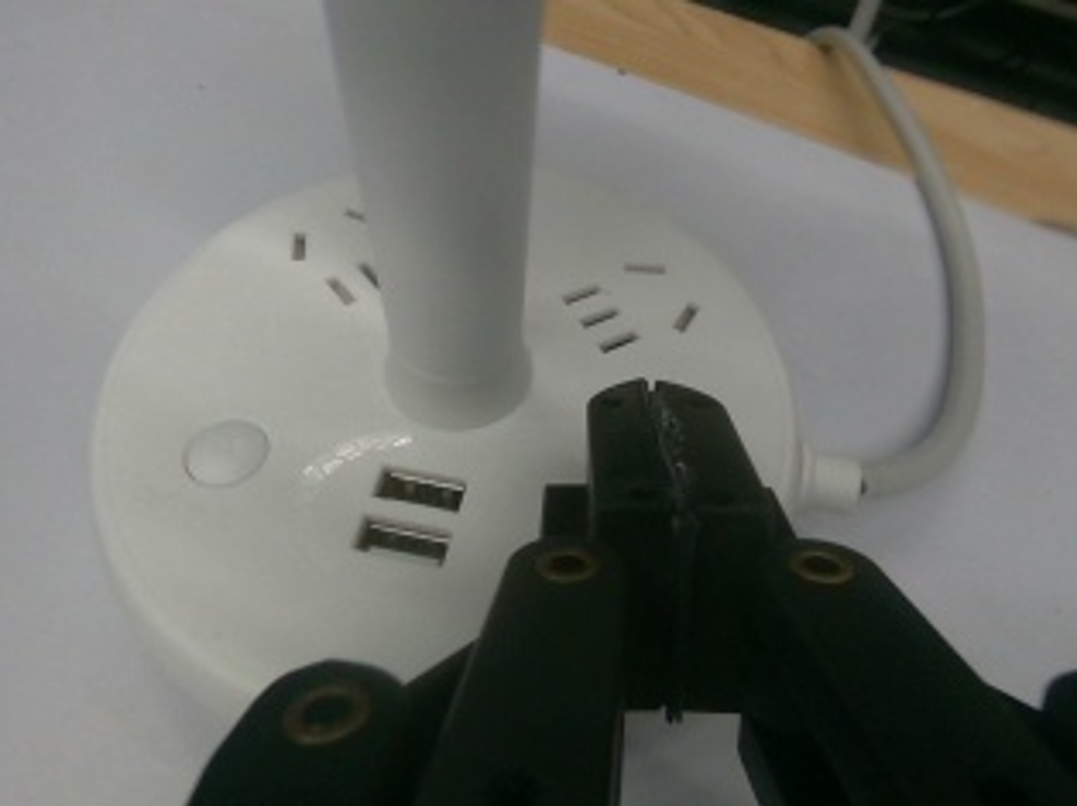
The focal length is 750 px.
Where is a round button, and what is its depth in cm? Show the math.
Position in the image: (228, 454)
Endpoints: (183, 452), (265, 452)
Size in pixels = 265 - 183 = 82 px
True size: about 1.2 cm
Depth = focal length * true size / size in pixels = 750 * 1.2 / 82 = 11.0 cm
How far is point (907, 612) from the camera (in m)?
0.065
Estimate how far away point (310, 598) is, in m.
0.102
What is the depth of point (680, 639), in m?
0.077
